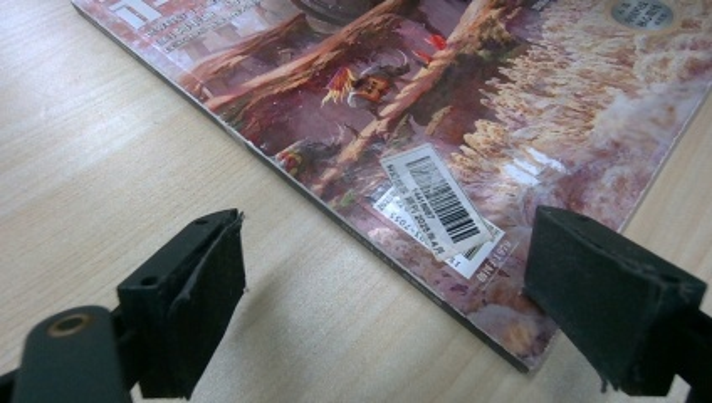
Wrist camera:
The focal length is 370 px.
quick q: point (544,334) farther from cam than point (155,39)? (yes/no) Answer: No
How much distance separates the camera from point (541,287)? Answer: Roughly 8.6 centimetres
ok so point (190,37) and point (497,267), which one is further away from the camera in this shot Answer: Point (190,37)
